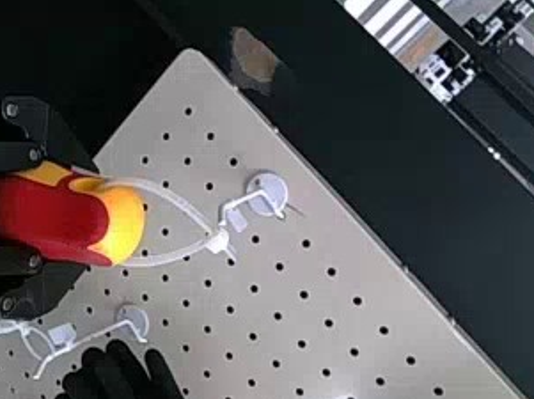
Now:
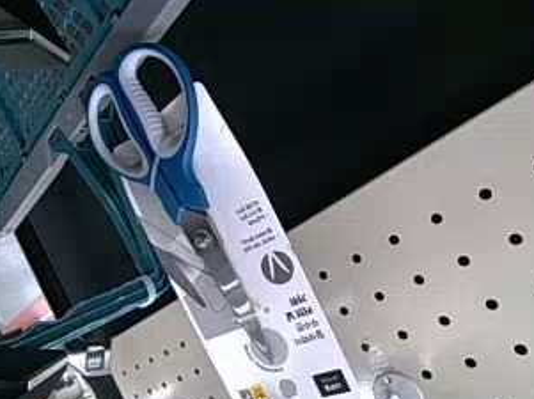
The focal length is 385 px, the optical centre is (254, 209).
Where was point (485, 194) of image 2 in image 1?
[145, 160]
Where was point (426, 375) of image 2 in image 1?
[145, 297]
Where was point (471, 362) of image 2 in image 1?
[165, 277]
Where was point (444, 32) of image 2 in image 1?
[117, 69]
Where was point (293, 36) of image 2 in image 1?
[34, 82]
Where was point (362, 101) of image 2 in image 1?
[82, 119]
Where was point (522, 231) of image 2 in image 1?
[167, 178]
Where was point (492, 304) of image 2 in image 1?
[165, 231]
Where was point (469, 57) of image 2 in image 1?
[132, 82]
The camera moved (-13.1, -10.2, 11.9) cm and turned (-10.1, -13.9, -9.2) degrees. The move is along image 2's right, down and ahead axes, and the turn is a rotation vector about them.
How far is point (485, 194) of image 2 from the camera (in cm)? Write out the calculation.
In image 1: (145, 160)
Lens distortion: small
With the camera's turn undone = (145, 160) rotated by (10.1, 13.9, 9.2) degrees = (253, 82)
Disparity in x = 253 - 485 = -232 px
Pixels from centre = 253 - 254 = -1 px
Depth = (focal length * move right - pixels from centre * move ahead) / disparity = (385 * (-13.1) - (-1) * 11.9) / (-232) = (-5043.5 - (-11.9)) / (-232) = -5031.6 / (-232) = 21.7 cm
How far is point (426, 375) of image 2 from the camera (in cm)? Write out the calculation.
In image 1: (145, 297)
Lens distortion: small
With the camera's turn undone = (145, 297) rotated by (10.1, 13.9, 9.2) degrees = (236, 216)
Disparity in x = 236 - 426 = -190 px
Pixels from centre = 236 - 254 = -18 px
Depth = (focal length * move right - pixels from centre * move ahead) / disparity = (385 * (-13.1) - (-18) * 11.9) / (-190) = (-5043.5 - (-214.2)) / (-190) = -4829.3 / (-190) = 25.4 cm
